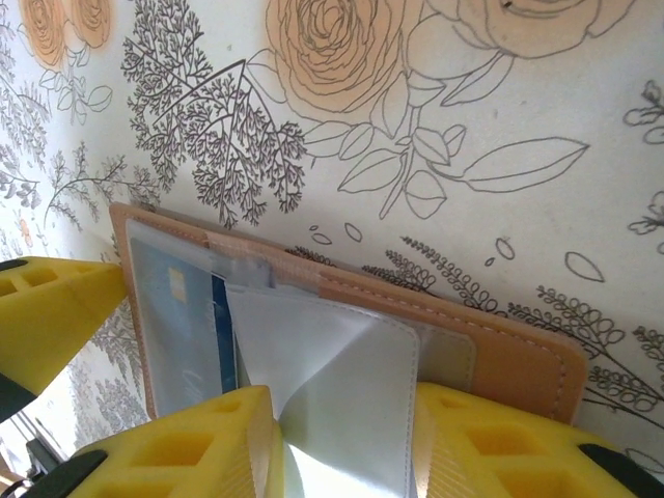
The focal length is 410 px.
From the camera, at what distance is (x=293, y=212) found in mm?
107

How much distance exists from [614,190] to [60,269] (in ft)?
0.603

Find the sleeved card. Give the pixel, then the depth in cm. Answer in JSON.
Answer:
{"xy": [176, 322], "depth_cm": 14.7}

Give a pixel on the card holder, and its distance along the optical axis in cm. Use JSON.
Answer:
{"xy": [498, 332], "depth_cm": 7.9}

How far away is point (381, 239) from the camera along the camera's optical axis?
9.3 cm

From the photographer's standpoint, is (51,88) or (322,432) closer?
(322,432)

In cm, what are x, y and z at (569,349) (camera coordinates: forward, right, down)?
(7.2, 4.2, 1.8)

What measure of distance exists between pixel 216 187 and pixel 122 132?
5.4cm

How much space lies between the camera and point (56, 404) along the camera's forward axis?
1.049 feet

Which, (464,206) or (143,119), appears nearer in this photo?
(464,206)

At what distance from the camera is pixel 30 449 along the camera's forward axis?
40.2 centimetres

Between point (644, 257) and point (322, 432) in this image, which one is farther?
point (322, 432)

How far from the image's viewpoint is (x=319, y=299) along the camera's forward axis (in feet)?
0.334

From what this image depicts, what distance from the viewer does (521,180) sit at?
0.071 metres

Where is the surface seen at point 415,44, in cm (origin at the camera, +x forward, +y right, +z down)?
(7.6, 1.5, -3.9)

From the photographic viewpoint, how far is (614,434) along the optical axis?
0.073 m

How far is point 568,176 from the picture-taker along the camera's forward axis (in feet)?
0.220

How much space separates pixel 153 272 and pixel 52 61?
0.334 feet

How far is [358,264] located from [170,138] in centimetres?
7.8
